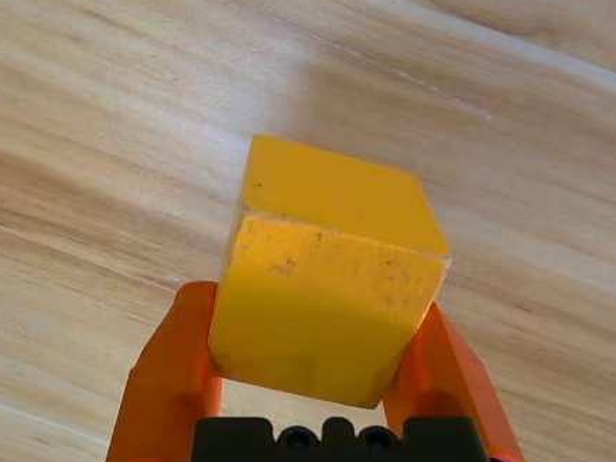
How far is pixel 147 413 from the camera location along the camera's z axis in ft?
0.313

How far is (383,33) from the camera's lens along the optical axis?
0.169 metres

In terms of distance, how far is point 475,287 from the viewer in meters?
0.202

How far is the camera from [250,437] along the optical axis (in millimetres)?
77

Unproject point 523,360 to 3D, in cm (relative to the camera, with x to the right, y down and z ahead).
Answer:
(8.2, 5.0, 21.3)

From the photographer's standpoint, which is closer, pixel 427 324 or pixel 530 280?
pixel 427 324

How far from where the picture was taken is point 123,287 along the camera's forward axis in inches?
8.43

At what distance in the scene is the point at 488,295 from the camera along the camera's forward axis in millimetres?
203

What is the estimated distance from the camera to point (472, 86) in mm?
173

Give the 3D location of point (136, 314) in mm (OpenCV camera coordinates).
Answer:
(-70, 34, 219)

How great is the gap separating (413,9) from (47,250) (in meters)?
0.157

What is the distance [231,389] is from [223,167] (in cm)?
9.7

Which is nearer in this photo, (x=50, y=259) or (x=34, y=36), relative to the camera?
(x=34, y=36)

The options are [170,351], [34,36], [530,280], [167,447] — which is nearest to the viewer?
[167,447]

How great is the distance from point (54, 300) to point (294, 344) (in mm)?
144

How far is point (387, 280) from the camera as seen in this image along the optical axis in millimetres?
109

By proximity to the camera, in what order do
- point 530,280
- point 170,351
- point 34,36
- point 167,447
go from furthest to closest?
point 530,280
point 34,36
point 170,351
point 167,447

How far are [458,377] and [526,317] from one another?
0.113 metres

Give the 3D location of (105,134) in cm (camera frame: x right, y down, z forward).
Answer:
(-7.0, -3.3, 18.9)

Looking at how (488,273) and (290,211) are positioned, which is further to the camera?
(488,273)

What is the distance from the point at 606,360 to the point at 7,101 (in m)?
0.236

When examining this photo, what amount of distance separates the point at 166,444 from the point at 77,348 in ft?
0.519

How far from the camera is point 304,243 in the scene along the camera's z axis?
0.104 m
